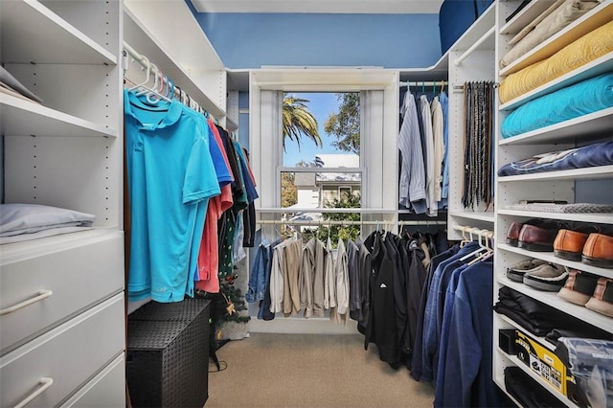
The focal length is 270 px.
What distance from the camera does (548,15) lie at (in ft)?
3.68

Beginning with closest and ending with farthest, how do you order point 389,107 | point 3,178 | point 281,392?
point 3,178 → point 281,392 → point 389,107

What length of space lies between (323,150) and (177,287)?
1.91 meters

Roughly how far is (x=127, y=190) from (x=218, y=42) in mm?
2116

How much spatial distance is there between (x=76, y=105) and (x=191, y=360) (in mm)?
1214

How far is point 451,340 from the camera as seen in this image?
136cm

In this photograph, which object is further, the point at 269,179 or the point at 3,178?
the point at 269,179

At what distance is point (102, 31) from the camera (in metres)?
0.96

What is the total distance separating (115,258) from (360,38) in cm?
263

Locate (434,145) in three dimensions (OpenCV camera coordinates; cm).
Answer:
(100, -46, 209)

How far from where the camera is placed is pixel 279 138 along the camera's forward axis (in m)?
2.62

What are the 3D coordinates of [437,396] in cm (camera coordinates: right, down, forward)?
(68, 100, 139)

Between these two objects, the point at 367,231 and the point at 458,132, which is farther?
the point at 367,231

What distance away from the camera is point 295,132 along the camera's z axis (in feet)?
8.71

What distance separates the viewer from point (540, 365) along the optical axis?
1.07 metres

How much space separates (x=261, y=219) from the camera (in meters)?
2.56

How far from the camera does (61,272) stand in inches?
27.4

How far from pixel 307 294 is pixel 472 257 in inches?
46.0

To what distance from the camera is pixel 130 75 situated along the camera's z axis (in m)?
1.58

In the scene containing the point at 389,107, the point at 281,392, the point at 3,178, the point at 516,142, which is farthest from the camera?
the point at 389,107

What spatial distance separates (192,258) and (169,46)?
164cm

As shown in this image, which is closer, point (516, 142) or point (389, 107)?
point (516, 142)

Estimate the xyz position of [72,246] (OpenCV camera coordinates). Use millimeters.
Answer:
(-637, 116, 731)
